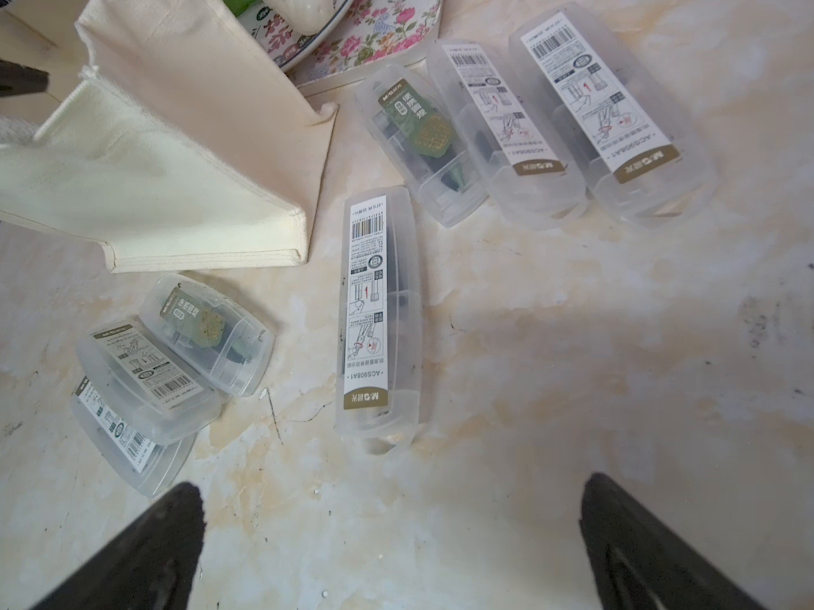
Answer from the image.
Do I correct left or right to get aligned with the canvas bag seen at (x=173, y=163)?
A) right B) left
B) left
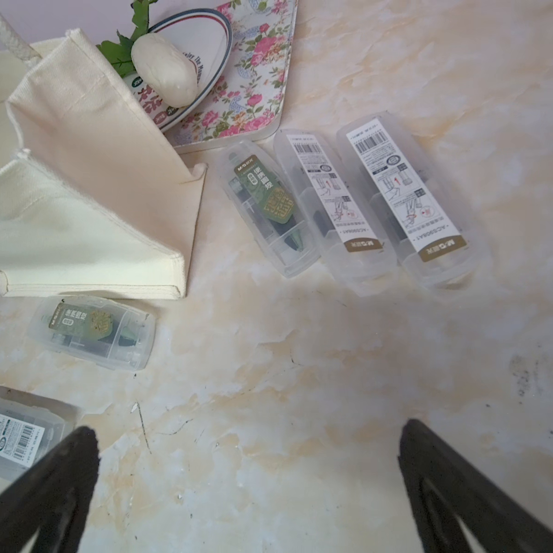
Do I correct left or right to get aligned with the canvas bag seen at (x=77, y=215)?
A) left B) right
A) left
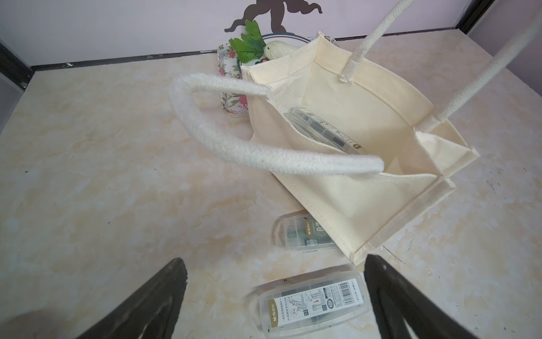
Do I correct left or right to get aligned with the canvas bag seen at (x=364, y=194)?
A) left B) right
B) right
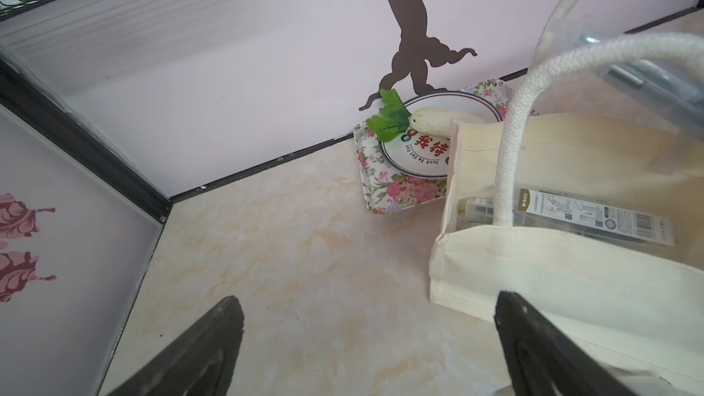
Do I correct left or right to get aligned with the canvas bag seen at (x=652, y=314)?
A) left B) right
B) right
